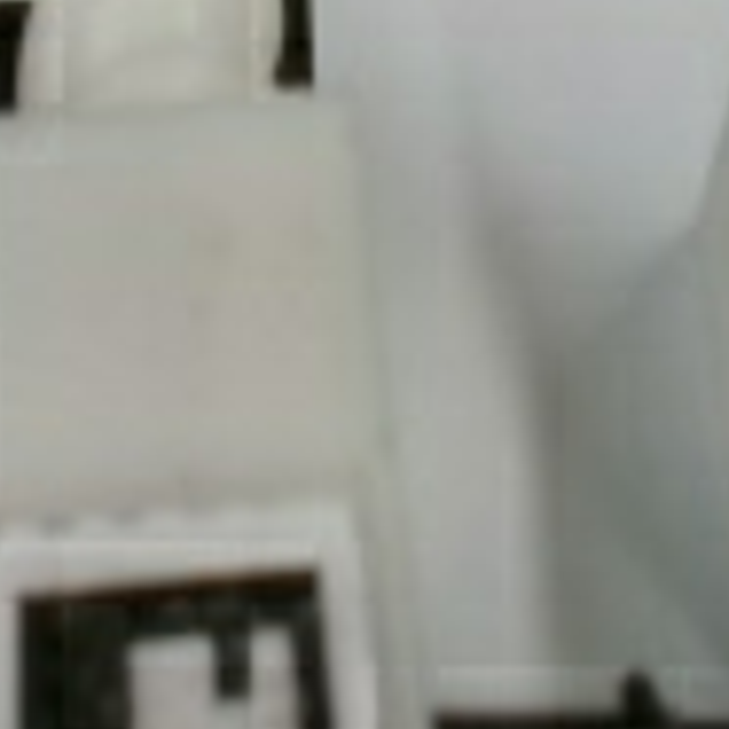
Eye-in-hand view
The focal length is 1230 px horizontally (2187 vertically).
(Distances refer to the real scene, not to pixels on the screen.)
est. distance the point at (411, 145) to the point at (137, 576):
0.07 m
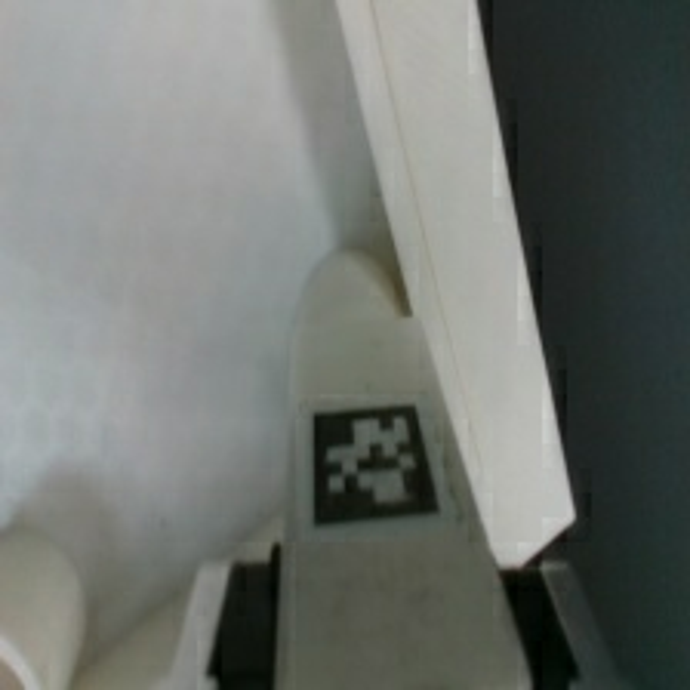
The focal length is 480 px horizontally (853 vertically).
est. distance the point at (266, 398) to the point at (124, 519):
0.05 m
